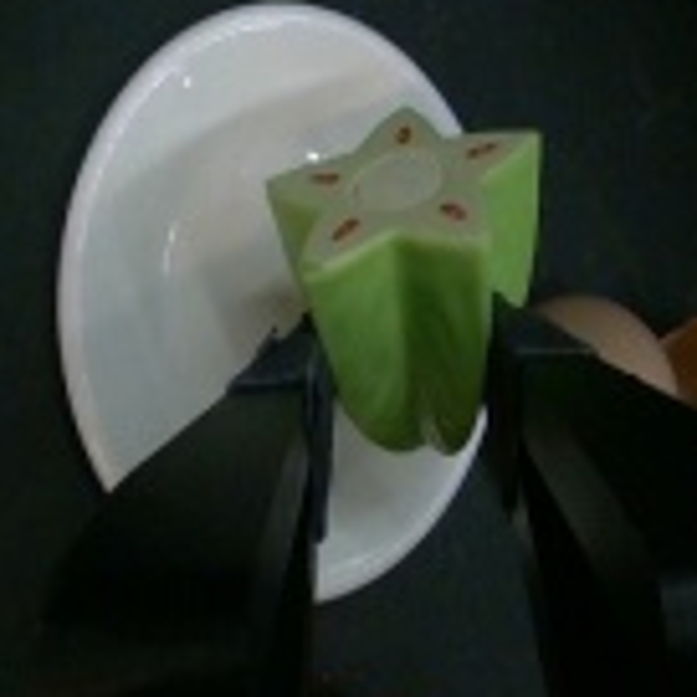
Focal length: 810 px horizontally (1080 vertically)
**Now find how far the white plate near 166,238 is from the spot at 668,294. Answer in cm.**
13.6

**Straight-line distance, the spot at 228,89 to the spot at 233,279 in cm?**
3.3

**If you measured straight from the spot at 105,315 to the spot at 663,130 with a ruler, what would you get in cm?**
15.6

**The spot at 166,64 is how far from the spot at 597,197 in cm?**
11.7

